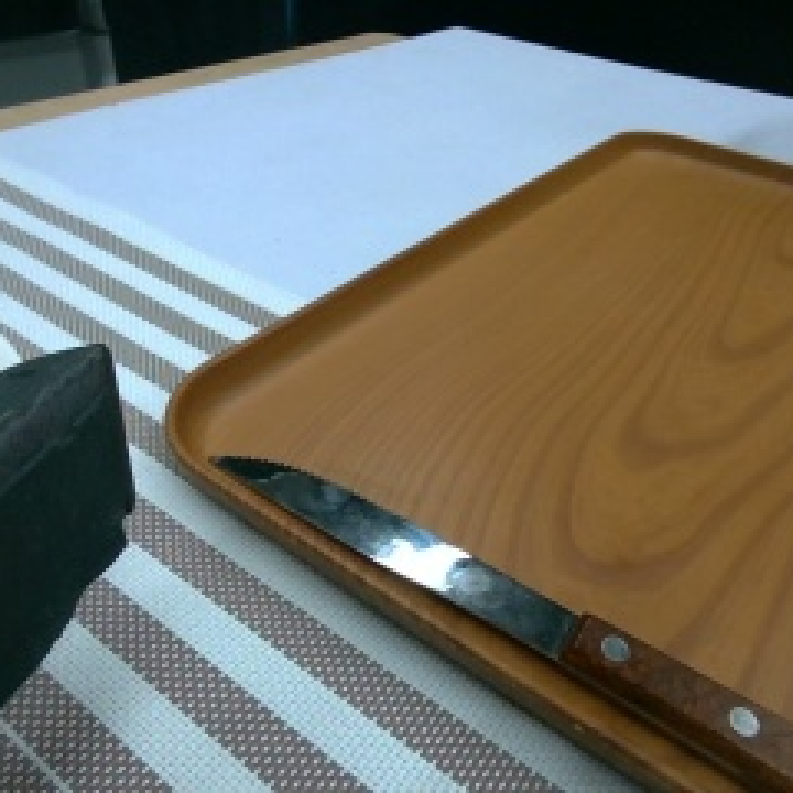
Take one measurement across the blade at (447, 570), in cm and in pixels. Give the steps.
True size ≈ 9.7 cm
Opposite edges: (237, 456), (568, 637)
Size in pixels = sqrt((568 - 237)^2 + (637 - 456)^2) = 377 px
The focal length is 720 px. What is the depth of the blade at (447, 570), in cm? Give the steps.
Depth = focal length * true size / size in pixels = 720 * 9.7 / 377 = 18.5 cm
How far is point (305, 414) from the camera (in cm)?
21.7
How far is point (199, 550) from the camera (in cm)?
17.6
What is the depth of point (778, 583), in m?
0.180
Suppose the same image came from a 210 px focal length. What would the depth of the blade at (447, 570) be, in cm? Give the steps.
Depth = focal length * true size / size in pixels = 210 * 9.7 / 377 = 5.4 cm
